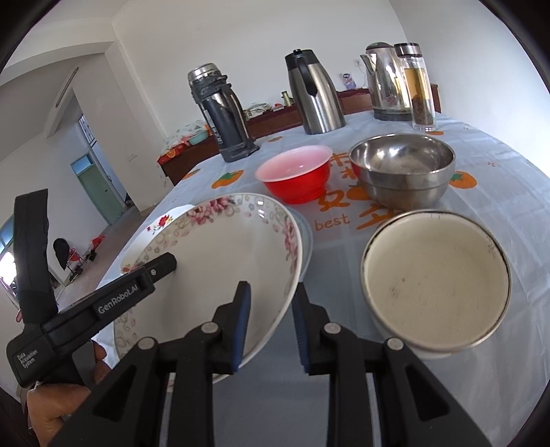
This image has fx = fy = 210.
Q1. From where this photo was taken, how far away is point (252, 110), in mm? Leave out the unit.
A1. 2135

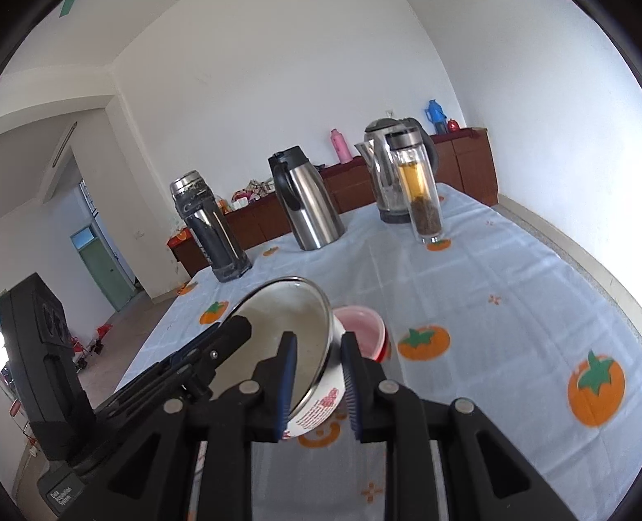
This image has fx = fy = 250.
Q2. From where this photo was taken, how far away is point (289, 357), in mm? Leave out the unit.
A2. 96

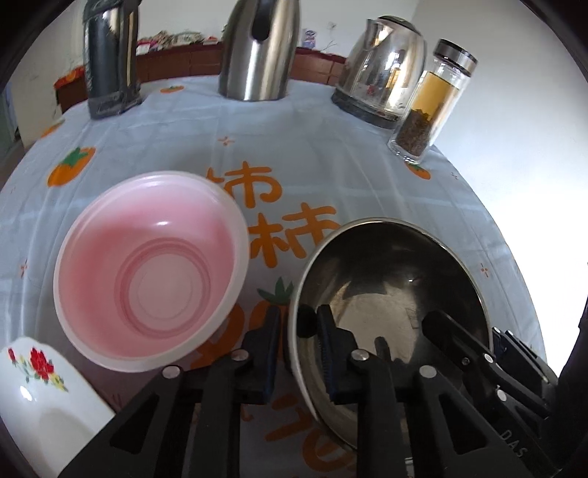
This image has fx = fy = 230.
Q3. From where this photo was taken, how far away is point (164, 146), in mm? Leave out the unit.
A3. 211

